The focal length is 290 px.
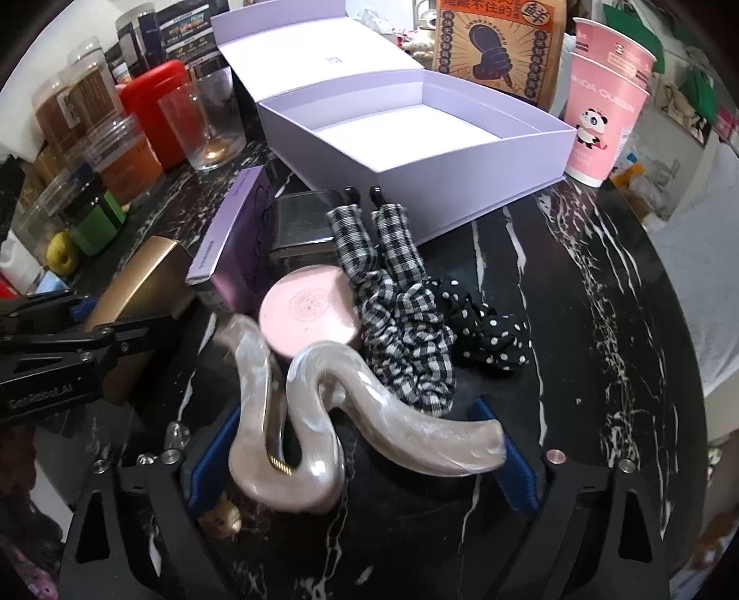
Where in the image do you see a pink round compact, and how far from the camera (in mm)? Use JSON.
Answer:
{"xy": [310, 314], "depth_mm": 121}

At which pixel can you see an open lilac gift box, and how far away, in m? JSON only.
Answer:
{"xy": [462, 185], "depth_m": 0.145}

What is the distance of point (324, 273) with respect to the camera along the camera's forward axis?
0.432 ft

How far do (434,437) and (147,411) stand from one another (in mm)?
155

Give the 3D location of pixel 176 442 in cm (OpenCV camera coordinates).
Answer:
(-9.8, 6.7, 11.4)

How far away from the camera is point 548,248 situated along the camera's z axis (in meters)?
0.16

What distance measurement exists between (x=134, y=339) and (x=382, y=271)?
124mm

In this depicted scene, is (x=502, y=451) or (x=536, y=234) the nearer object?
(x=502, y=451)

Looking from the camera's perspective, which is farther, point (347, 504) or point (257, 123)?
point (257, 123)

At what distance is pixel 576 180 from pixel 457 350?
0.25 meters

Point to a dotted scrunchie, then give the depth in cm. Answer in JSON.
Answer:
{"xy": [485, 333], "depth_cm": 11.1}

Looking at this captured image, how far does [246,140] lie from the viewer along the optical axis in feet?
0.96

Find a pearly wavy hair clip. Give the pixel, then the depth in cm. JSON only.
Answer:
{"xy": [314, 416], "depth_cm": 8.6}

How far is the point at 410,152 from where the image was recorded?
0.23 meters

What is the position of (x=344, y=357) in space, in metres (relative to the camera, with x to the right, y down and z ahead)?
(-0.007, 0.014, 0.097)

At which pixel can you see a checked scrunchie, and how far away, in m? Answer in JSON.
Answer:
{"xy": [393, 314], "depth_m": 0.106}

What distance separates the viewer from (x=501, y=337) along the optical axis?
10.9 centimetres

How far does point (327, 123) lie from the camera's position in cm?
27.3

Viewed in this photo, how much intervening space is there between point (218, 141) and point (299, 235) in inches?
8.65

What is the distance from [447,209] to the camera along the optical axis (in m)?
0.15

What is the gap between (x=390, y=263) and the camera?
0.11m

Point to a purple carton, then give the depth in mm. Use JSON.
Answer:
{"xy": [240, 240], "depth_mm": 123}
